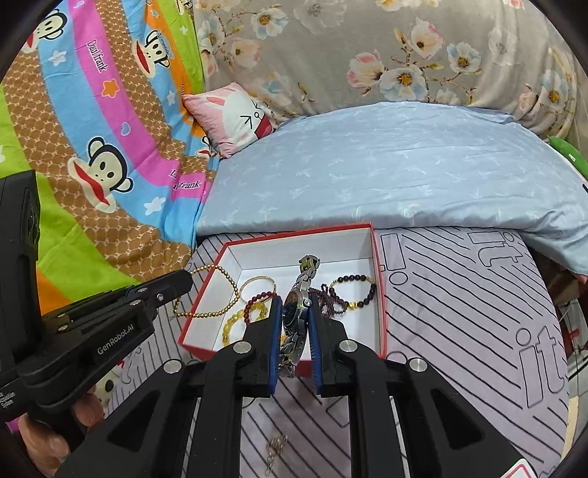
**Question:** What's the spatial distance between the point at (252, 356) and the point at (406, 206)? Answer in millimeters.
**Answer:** 346 millimeters

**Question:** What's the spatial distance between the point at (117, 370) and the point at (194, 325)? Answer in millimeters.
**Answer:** 235 millimeters

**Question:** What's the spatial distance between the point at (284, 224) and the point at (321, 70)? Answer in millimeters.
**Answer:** 837 millimeters

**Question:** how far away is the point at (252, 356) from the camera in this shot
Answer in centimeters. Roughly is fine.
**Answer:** 7 centimeters

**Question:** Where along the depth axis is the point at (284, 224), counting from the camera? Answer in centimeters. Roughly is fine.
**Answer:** 41 centimeters

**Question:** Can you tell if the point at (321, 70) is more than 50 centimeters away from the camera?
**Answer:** yep

